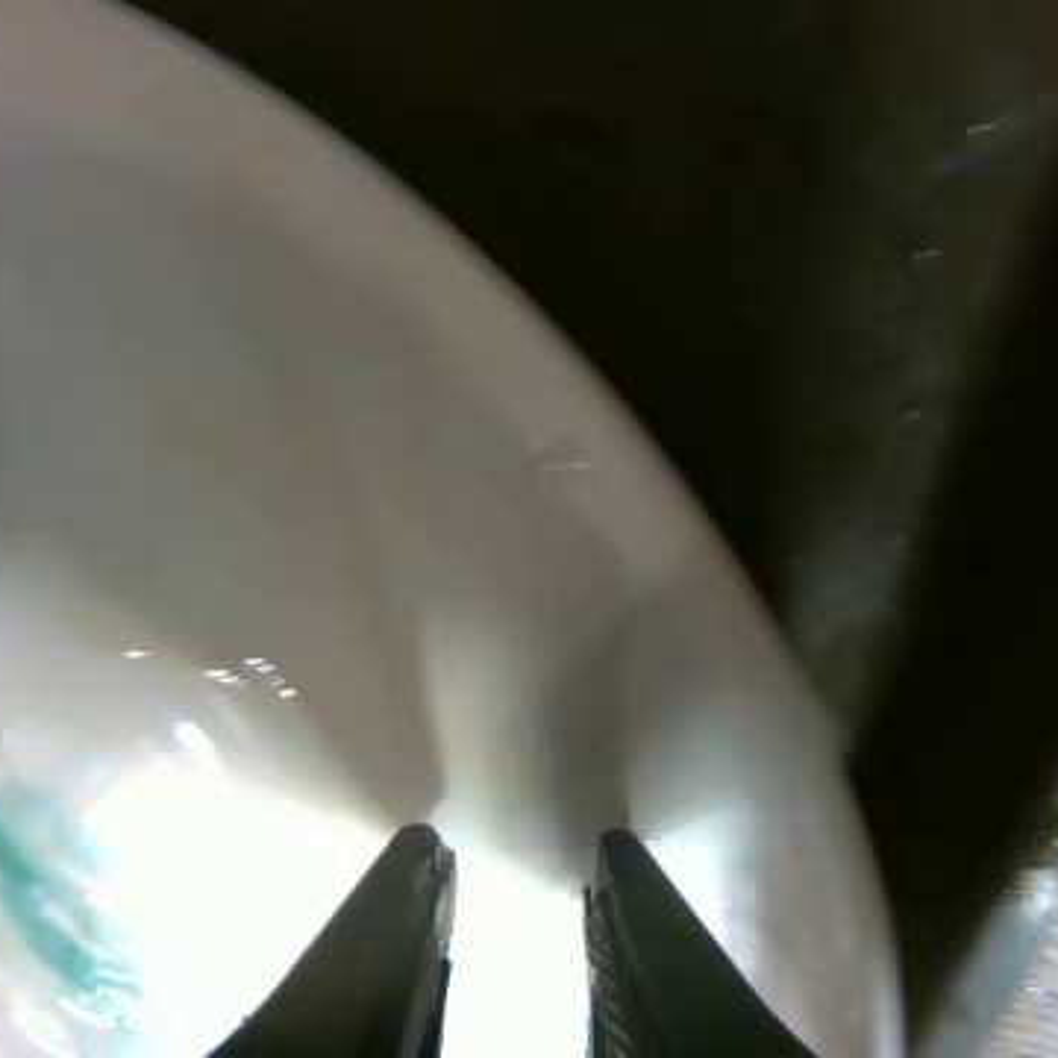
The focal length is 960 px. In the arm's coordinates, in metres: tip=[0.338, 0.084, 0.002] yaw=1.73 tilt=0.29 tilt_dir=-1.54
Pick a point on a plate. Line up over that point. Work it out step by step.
Plate: at (168, 442)
Going straight down, the gripper lands at: (534, 818)
Error right in the picture: about -0.041 m
Error up in the picture: about 0.038 m
Picture right, in the arm's axes = (cos(yaw), sin(yaw)) = (cos(1.73), sin(1.73)) = (-0.159, 0.987)
Picture up, in the arm's axes = (-sin(yaw), cos(yaw)) = (-0.987, -0.159)
Move = error right * picture right + error up * picture up = -0.041 * (-0.159, 0.987) + 0.038 * (-0.987, -0.159) = (-0.031, -0.047) m
Goal = tip + move = (0.338, 0.084) + (-0.031, -0.047) = (0.307, 0.037) m
Distance to move = sqrt((-0.031)^2 + (-0.047)^2) = 0.056 m
Lined up before the move (within 0.02 m)? 0.056 >= 0.02, so no
